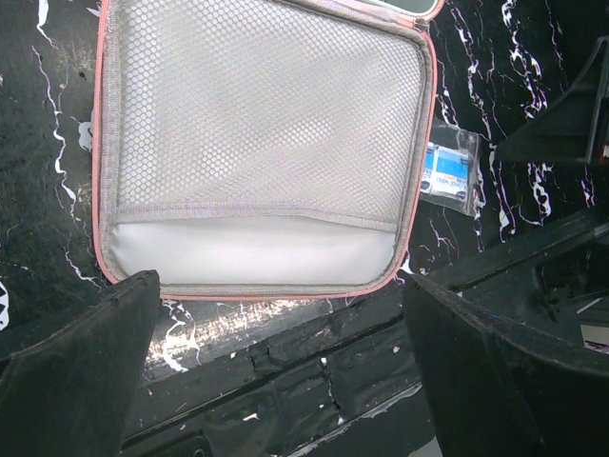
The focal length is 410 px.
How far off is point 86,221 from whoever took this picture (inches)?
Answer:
Around 11.0 inches.
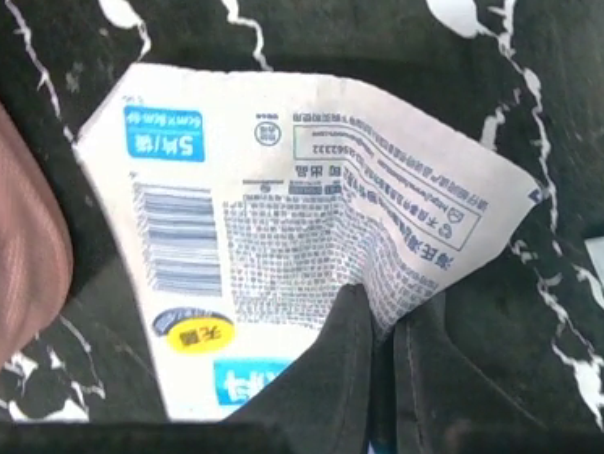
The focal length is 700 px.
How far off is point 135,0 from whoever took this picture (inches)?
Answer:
Around 5.9 inches.
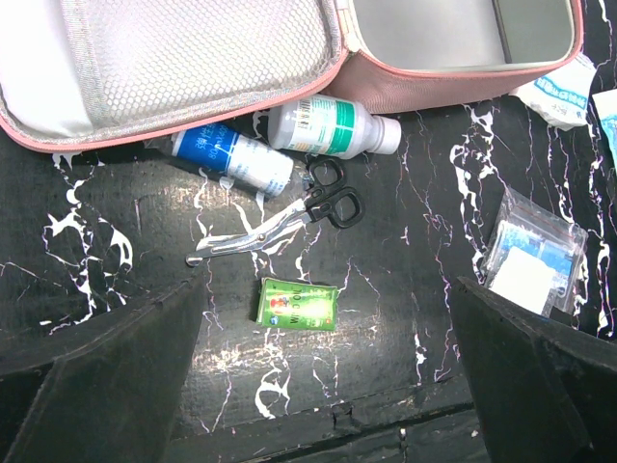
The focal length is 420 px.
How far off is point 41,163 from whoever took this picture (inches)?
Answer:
Around 11.0 inches.
